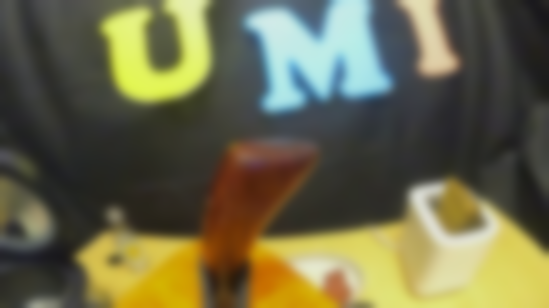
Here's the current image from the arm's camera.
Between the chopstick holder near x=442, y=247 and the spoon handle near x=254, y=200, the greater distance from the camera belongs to the chopstick holder.
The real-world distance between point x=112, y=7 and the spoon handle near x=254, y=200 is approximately 89.1 cm.
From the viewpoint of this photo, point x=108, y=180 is 76.8 cm away.
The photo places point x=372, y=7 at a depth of 66.3 cm.
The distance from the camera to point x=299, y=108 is 74.0 cm.
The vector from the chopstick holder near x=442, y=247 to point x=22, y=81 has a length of 131.5 cm.
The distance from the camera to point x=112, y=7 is 62.4 cm.
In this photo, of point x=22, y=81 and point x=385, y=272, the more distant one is point x=22, y=81.
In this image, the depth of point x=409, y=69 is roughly 70.1 cm.
